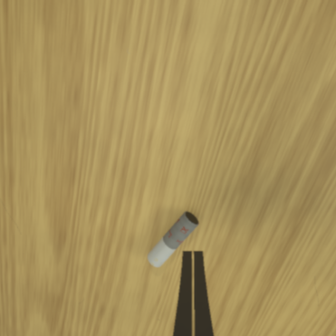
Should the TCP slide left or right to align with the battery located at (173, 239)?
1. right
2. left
2
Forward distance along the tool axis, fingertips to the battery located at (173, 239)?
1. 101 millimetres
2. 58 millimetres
2
